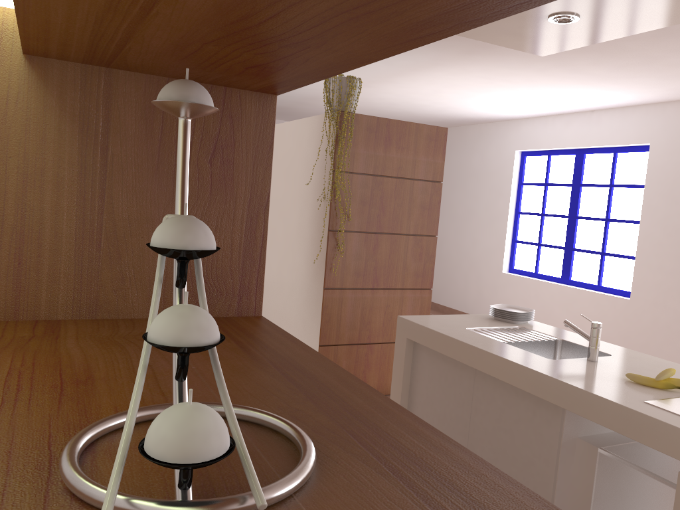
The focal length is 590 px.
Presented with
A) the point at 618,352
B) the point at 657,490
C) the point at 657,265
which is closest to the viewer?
the point at 657,490

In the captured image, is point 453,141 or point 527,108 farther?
point 453,141

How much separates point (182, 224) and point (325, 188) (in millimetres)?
3746

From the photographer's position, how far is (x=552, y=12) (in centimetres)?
275

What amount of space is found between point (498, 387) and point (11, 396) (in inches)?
96.5

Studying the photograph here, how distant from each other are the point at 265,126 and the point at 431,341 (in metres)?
2.43

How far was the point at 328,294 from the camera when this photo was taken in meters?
4.05

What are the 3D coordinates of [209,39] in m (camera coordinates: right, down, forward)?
(-0.10, -0.17, 0.46)

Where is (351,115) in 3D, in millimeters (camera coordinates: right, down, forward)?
(78, -940, 3959)

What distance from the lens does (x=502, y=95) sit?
217 inches

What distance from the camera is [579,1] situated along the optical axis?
2577 millimetres

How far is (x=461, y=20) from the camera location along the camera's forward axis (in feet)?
1.19

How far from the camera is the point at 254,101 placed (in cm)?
68

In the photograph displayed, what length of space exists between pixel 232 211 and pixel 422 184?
3.70 m

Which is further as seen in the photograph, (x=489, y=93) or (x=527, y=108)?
(x=527, y=108)

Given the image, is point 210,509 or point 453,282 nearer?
point 210,509

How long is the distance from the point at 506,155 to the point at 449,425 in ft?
15.6

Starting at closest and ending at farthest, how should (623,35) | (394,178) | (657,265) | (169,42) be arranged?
(169,42) < (623,35) < (394,178) < (657,265)

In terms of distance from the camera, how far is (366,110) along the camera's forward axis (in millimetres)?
7076

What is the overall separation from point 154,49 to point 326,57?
0.15 m

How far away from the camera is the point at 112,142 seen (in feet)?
2.03

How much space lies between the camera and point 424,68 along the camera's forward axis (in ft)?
15.3

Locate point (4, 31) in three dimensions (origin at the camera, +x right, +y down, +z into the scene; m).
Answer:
(-0.32, -0.21, 0.57)
